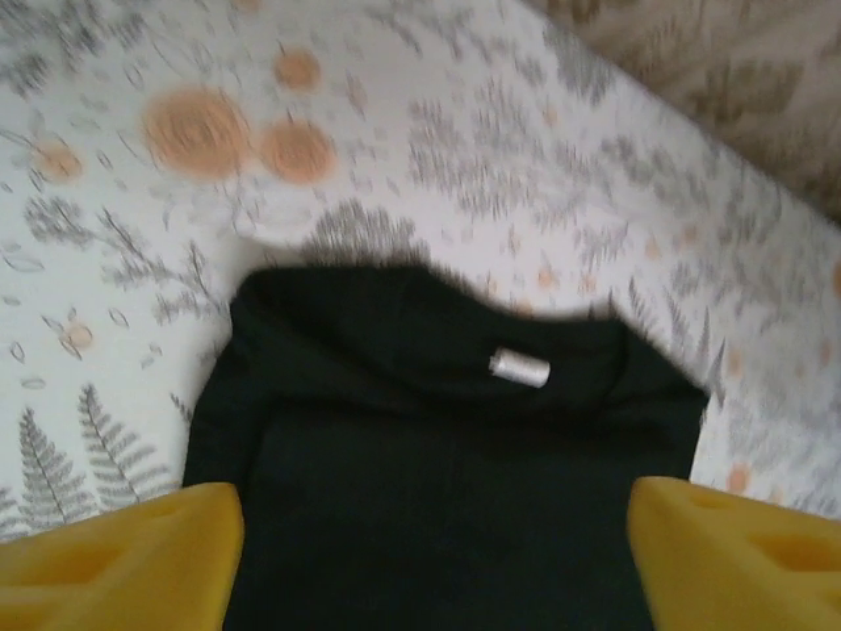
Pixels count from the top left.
Does the left side of the frame lie nearer to the beige cloth near (745,66) than the right side does? no
To remove the part of the beige cloth near (745,66) from the shot by discarding one half, right or left, which half goes? right
